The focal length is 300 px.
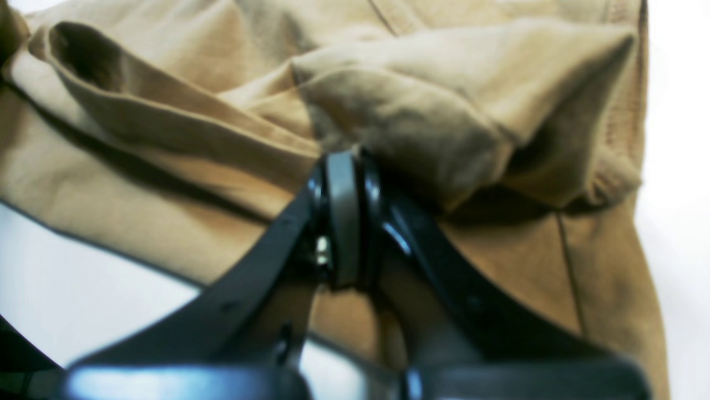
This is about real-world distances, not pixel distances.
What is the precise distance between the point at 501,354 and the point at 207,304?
0.052 metres

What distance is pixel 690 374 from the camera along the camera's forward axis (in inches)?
3.47

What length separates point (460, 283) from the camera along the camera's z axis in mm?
62

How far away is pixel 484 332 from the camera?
1.99 inches

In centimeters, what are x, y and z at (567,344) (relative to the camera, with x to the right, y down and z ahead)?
(3.4, 2.3, 4.9)

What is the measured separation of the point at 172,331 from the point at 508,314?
0.059 m

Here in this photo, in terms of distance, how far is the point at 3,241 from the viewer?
151 mm

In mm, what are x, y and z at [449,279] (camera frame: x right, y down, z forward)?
(19, 16, 62)

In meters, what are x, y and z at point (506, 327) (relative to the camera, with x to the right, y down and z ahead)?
(0.026, 0.022, 0.052)

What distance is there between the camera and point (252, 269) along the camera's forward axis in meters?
0.066

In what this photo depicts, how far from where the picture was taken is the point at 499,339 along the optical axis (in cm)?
5.0

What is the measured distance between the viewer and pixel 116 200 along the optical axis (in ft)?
0.442

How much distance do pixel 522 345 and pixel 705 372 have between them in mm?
90

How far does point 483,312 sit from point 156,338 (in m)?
0.056

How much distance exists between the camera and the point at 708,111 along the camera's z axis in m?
0.104

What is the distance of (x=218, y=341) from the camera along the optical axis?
4.9cm
